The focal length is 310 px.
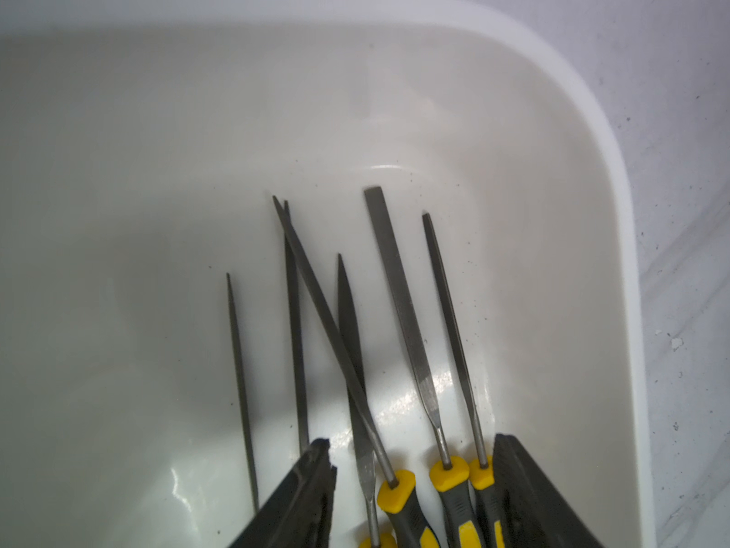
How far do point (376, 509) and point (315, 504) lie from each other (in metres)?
0.072

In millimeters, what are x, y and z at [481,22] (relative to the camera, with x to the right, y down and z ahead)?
(25, -49, 62)

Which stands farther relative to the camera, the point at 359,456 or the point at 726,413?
the point at 726,413

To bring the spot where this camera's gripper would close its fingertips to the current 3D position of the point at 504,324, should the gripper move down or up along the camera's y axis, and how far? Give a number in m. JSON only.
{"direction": "up", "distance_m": 0.029}

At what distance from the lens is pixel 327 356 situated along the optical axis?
0.128 metres

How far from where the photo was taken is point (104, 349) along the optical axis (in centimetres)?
11.6

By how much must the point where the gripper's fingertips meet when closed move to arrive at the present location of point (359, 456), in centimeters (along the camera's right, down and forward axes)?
(-1.4, 2.3, 3.9)

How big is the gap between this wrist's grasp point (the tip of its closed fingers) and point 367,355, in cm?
4.1

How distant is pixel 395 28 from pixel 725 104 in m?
0.214

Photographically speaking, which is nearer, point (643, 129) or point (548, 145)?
point (548, 145)

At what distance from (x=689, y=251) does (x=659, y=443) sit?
108 millimetres

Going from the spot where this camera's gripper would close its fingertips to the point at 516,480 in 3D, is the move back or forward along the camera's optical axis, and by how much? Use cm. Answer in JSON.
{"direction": "back", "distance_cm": 2.5}

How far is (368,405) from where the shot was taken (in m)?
0.132

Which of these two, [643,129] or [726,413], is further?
[726,413]

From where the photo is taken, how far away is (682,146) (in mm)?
144

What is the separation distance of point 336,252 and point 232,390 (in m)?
0.063

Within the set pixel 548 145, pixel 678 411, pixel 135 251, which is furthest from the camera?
pixel 678 411

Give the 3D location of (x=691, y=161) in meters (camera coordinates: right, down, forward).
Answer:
(0.178, -0.058, 0.146)

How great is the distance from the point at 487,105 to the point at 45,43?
0.090 meters

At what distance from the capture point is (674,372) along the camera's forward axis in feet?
0.520

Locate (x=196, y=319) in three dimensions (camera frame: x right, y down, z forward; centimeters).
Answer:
(-6.0, 1.6, 12.0)

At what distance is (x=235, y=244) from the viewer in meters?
0.119

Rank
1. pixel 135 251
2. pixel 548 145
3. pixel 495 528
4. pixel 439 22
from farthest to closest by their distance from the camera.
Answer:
pixel 495 528 → pixel 135 251 → pixel 548 145 → pixel 439 22

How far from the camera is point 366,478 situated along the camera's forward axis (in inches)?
5.29

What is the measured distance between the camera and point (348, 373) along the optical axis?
12.5 cm

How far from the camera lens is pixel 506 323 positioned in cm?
13.6

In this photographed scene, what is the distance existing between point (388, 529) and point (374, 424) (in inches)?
1.91
